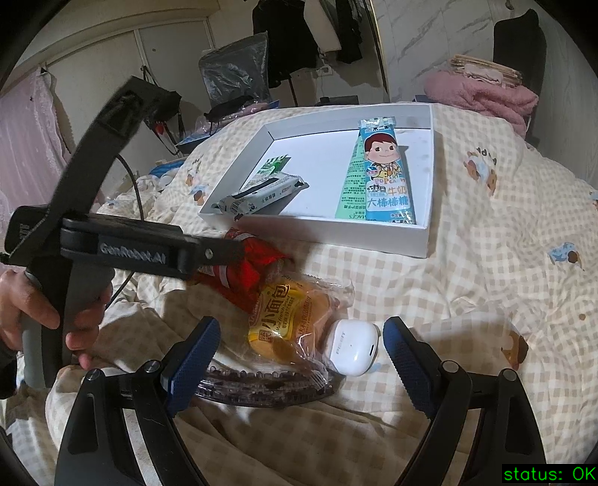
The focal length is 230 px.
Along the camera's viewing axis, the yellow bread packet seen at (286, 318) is 6.0 inches out.
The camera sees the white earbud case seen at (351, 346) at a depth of 5.8 inches.
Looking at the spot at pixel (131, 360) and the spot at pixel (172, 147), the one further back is the spot at pixel (172, 147).
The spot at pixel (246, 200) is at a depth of 9.0 inches.
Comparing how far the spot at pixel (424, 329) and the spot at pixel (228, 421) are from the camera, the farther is the spot at pixel (424, 329).
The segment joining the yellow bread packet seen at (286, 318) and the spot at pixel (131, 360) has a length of 5.1 inches.
